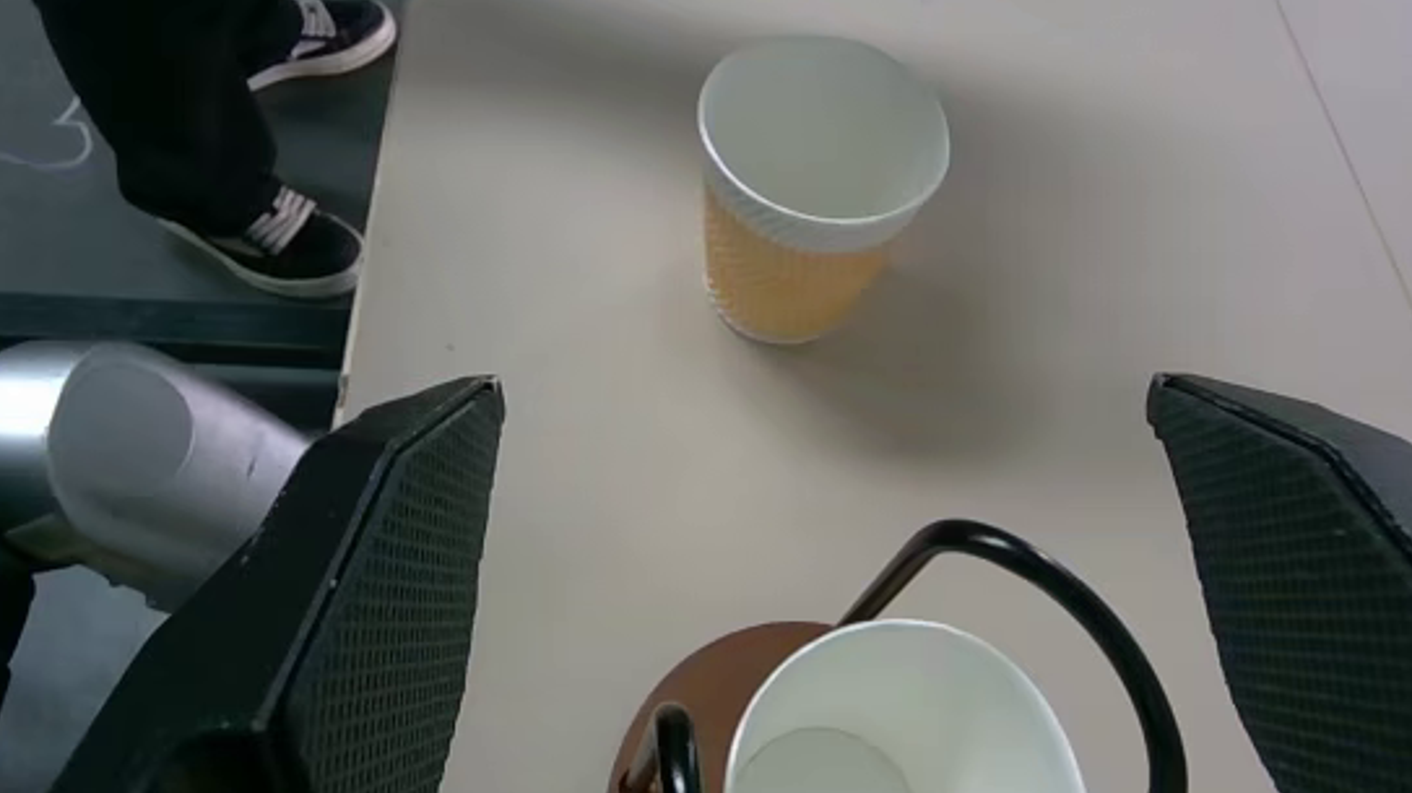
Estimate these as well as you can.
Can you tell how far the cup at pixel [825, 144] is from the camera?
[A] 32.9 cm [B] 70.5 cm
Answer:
A
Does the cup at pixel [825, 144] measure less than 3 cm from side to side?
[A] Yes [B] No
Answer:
B
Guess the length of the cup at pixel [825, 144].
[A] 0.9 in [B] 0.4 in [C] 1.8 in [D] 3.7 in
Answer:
D
